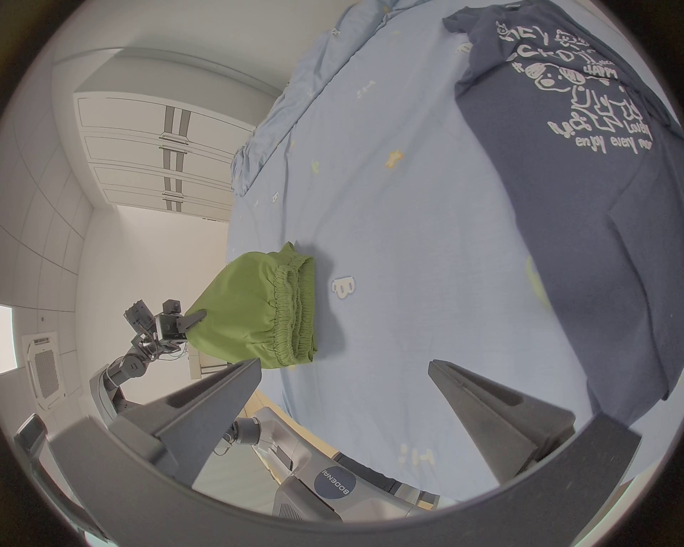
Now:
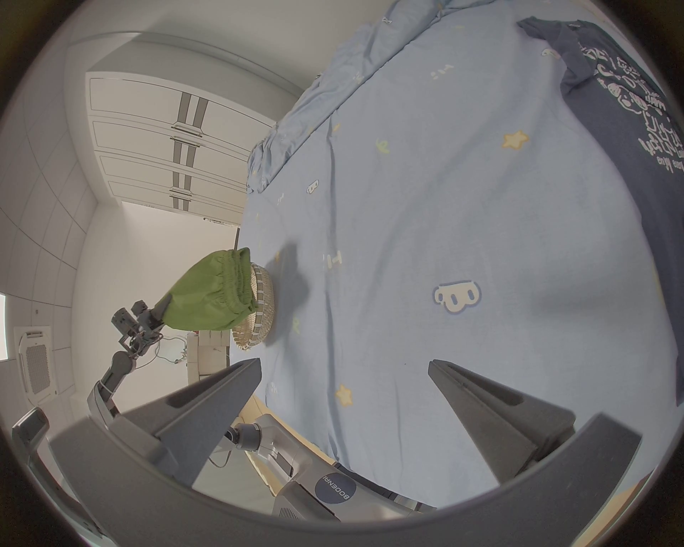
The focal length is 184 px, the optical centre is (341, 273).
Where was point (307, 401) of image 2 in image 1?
[272, 370]
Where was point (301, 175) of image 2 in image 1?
[269, 185]
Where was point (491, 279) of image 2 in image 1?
[362, 274]
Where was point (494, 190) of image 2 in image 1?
[371, 205]
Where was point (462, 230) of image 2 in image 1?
[349, 238]
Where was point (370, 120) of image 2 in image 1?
[312, 139]
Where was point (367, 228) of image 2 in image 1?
[301, 236]
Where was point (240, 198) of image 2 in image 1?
[229, 197]
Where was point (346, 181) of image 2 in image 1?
[293, 195]
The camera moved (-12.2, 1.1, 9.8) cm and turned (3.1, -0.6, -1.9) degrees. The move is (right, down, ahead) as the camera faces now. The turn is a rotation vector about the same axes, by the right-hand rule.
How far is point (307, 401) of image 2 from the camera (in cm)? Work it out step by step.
Same point in image 1: (272, 370)
Lens distortion: too large to triangulate
Estimated depth ≈ 33.9 cm
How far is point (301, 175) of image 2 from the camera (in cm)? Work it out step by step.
Same point in image 1: (269, 185)
Lens distortion: too large to triangulate
Estimated depth ≈ 53.3 cm
